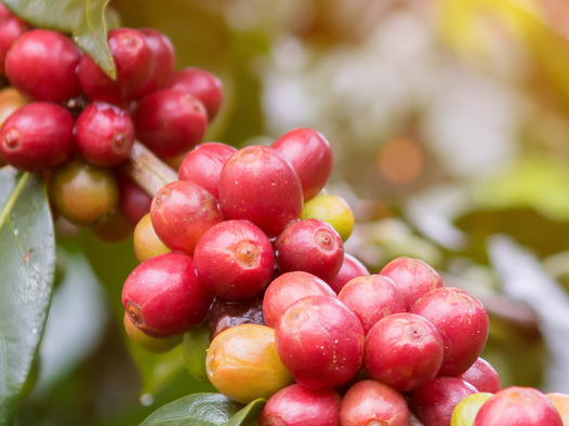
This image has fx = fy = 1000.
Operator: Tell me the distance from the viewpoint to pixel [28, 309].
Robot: 0.184 meters
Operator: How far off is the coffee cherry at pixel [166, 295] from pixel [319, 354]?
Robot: 0.030 meters
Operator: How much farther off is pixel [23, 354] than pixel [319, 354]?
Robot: 0.029 meters
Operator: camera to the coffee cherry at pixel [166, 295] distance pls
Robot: 0.167 meters
